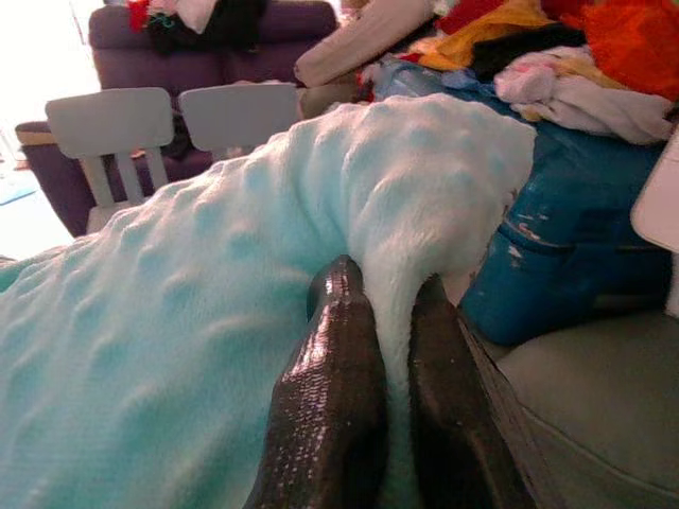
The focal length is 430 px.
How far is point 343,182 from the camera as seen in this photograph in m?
0.106

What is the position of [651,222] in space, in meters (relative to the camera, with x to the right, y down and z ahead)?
(0.353, -0.037, 0.479)

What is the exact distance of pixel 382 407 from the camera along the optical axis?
59 millimetres

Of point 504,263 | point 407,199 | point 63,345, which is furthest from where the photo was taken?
point 504,263

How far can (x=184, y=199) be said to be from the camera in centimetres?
13.7

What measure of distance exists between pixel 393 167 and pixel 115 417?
79mm

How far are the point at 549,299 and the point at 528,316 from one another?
0.036m

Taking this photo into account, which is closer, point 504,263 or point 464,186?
point 464,186

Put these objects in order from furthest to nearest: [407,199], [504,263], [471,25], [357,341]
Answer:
[471,25] → [504,263] → [407,199] → [357,341]

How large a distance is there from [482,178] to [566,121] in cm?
63.2

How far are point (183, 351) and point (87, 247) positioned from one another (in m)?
0.076

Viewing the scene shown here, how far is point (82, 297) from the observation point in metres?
0.121

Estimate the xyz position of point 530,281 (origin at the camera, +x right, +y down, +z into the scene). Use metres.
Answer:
(0.255, 0.036, 0.568)

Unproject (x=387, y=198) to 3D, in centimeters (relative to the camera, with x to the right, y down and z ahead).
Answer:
(1.0, -1.1, 8.8)

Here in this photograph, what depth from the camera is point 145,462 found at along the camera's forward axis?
0.260ft

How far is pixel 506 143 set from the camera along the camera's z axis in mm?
130

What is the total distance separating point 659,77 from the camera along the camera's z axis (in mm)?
608

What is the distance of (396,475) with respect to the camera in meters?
0.062

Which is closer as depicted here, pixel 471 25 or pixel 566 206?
pixel 566 206

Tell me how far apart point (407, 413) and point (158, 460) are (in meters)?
0.048

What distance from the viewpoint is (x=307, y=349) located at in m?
0.065

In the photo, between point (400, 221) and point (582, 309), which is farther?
point (582, 309)

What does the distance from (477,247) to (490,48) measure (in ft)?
2.681
